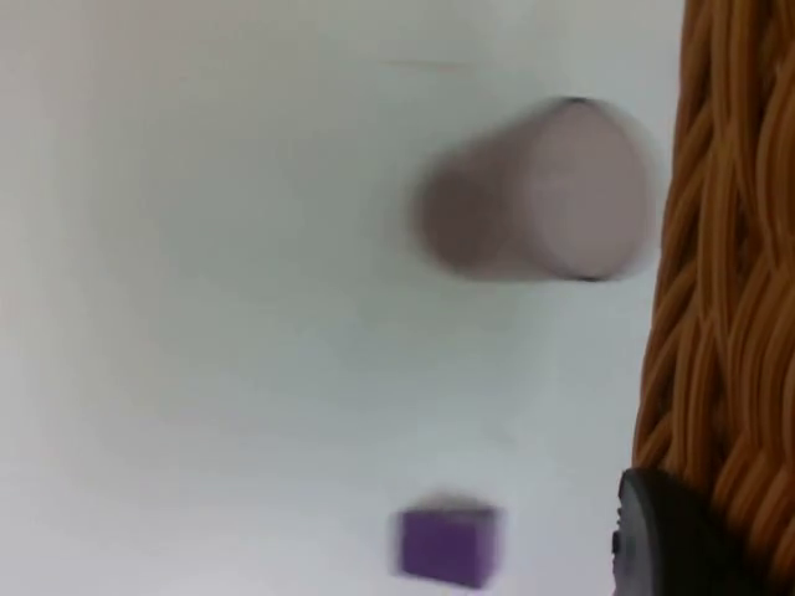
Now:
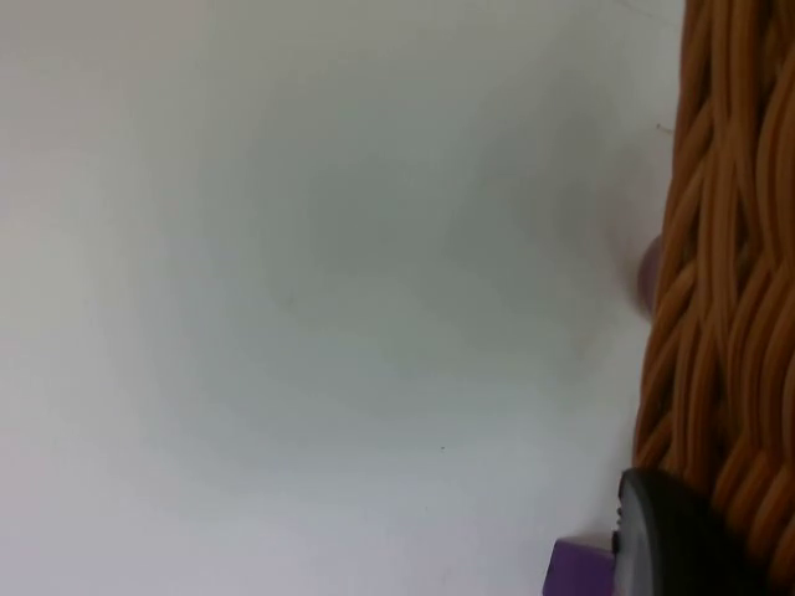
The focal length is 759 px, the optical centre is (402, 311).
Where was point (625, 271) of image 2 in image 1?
[422, 215]
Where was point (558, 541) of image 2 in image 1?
[407, 512]
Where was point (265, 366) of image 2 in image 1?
[14, 391]
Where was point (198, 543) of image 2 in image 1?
out of view
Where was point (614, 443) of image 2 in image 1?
[444, 396]
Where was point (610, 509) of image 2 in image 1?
[453, 464]
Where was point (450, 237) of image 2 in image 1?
[212, 212]
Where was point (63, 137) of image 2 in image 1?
out of view
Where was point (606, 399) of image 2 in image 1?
[427, 351]
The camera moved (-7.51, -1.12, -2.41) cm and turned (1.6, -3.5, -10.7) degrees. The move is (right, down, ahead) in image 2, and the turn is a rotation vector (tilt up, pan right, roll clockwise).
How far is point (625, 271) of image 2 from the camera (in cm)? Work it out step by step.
Match in image 1: (422, 215)
Lens distortion: small
Corrected for the turn = (422, 215) rotated by (-1.6, 3.5, 10.7) degrees = (484, 246)
Shift in x = 484 - 625 = -141 px
Pixels from centre = 484 - 402 = 82 px
Depth = (focal length * move right - pixels from centre * move ahead) / shift = (759 * (-7.51) - 82 * (-2.41)) / (-141) = (-5700.09 - (-197.62)) / (-141) = -5502.47 / (-141) = 39.0 cm
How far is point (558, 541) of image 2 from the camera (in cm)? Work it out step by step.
Match in image 1: (407, 512)
Lens distortion: small
Corrected for the turn = (407, 512) rotated by (-1.6, 3.5, 10.7) degrees = (414, 537)
Shift in x = 414 - 558 = -144 px
Pixels from centre = 414 - 402 = 12 px
Depth = (focal length * move right - pixels from centre * move ahead) / shift = (759 * (-7.51) - 12 * (-2.41)) / (-144) = (-5700.09 - (-28.92)) / (-144) = -5671.17 / (-144) = 39.4 cm
